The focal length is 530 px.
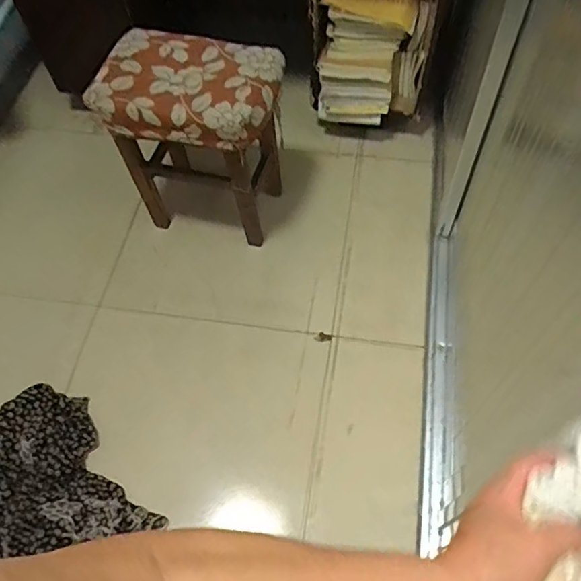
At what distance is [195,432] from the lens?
1186mm

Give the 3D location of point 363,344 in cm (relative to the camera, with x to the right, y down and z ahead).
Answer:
(17.7, 13.1, 129.5)

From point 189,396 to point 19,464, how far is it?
373 millimetres

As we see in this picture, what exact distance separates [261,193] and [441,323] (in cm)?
61.3

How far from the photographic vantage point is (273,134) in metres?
1.344

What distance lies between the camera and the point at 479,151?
1.144 metres

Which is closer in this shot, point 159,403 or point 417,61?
point 159,403

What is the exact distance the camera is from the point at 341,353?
1.283m

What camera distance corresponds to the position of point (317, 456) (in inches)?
45.50

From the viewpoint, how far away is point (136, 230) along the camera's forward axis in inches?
56.44

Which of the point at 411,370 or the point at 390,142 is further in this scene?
the point at 390,142

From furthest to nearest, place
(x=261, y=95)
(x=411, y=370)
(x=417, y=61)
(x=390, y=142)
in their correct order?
1. (x=390, y=142)
2. (x=417, y=61)
3. (x=411, y=370)
4. (x=261, y=95)

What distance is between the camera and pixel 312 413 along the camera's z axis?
119.9cm

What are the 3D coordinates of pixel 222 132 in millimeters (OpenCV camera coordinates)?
(-135, -315, 1065)

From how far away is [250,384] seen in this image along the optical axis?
123.2cm

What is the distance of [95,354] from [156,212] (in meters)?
0.402

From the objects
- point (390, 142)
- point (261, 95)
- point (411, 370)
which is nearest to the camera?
point (261, 95)

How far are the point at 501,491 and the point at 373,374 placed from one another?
2.927 feet

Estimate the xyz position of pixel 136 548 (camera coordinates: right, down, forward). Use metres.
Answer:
(-0.083, 0.139, 0.287)

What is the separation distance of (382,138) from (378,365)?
0.726 meters

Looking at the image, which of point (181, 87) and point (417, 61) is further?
point (417, 61)

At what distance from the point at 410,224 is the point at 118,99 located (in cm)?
77.7

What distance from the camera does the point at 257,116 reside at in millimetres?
1092
